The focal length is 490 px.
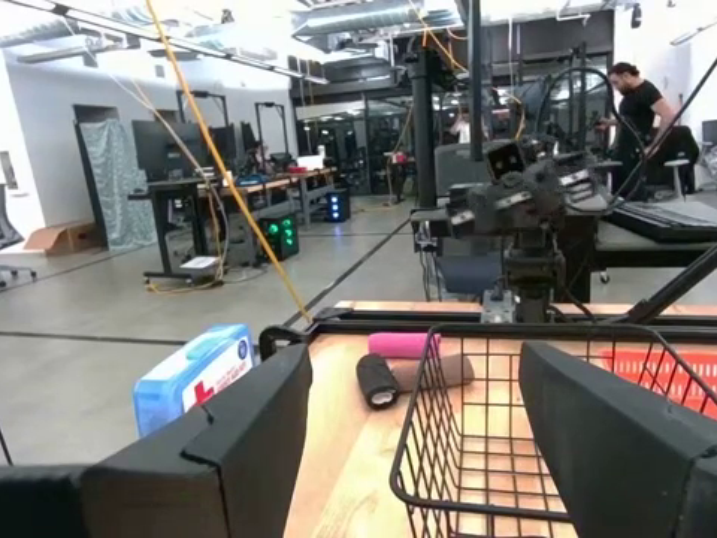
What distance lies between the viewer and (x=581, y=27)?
16.294 feet

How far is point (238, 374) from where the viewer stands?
513 mm

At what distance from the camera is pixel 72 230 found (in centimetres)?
594.8

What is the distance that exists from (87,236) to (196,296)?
115.89 inches

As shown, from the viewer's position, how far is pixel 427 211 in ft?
4.100

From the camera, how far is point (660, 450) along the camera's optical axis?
0.061 meters

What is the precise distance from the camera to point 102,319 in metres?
3.725

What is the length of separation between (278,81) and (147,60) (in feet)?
5.216

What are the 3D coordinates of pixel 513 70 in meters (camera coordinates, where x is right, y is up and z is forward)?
(1.570, 2.006, 4.858)

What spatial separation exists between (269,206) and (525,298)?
4.810 metres

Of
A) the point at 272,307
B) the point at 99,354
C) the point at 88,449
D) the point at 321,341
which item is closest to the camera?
the point at 321,341

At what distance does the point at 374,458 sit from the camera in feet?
1.662

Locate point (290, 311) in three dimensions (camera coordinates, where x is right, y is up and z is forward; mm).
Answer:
(-494, -313, 3559)

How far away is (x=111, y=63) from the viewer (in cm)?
588.0

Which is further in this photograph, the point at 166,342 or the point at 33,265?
the point at 33,265

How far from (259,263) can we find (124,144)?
2.413m

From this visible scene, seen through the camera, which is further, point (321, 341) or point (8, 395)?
point (8, 395)
